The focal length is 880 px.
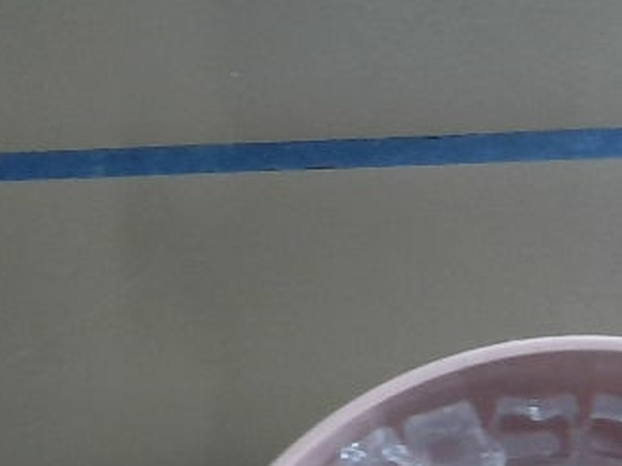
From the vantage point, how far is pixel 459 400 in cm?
23.9

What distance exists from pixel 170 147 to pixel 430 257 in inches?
3.90

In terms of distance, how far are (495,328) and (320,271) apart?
0.063 meters

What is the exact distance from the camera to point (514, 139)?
30.1 cm

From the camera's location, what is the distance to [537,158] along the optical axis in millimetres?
300

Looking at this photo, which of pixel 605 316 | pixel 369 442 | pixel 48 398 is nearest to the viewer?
pixel 369 442

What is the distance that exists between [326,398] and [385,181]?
0.254 ft

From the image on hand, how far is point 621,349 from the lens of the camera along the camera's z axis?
0.640 ft

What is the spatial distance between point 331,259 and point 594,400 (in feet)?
0.336

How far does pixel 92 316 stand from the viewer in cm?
31.3

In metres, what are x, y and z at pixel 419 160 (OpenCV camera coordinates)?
(0.037, -0.025, 0.304)

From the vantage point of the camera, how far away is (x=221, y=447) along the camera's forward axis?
30.2cm

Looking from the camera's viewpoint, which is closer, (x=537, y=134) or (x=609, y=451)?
(x=609, y=451)

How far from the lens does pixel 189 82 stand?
317 mm

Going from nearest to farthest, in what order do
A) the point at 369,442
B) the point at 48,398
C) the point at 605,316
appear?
the point at 369,442, the point at 605,316, the point at 48,398

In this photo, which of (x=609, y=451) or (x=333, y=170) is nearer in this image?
(x=609, y=451)

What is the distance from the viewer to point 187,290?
1.015 feet

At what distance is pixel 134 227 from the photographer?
1.031 ft

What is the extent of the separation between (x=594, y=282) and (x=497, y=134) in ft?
0.198

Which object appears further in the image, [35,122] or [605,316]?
[35,122]

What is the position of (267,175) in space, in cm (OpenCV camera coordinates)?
(-1.5, -2.0, 31.0)

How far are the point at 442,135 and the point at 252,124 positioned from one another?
6.6 cm

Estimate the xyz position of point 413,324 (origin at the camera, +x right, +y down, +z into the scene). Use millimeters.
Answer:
(35, 31, 299)
